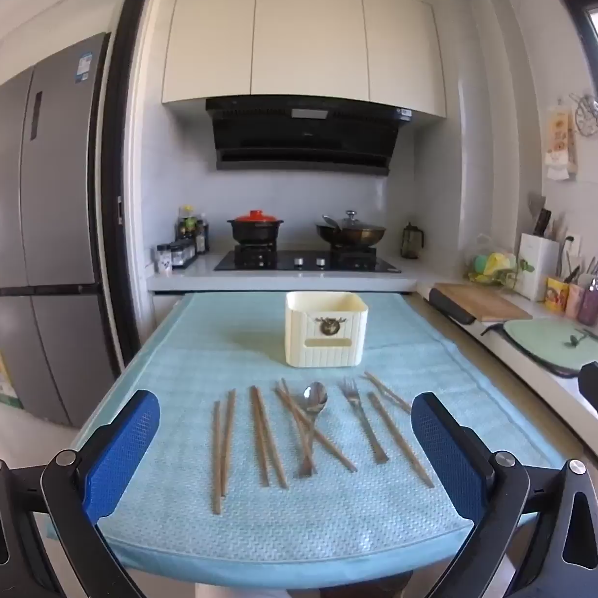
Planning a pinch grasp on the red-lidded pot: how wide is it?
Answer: Roughly 7.9 inches.
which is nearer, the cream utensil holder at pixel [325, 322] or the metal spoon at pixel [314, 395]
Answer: The metal spoon.
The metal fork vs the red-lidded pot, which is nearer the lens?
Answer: The metal fork.
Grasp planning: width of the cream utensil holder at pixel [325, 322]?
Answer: Roughly 6.2 inches.
